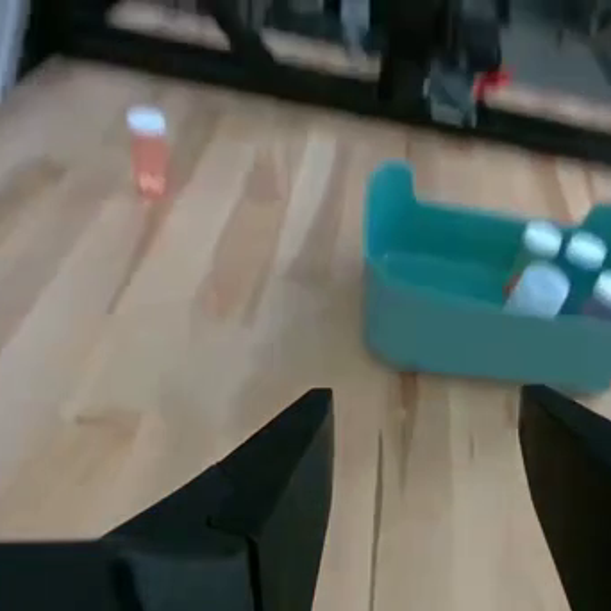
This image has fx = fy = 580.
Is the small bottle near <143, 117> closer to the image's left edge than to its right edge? Yes.
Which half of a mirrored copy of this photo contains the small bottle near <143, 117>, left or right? Right.
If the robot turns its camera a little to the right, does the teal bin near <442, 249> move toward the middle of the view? Yes.
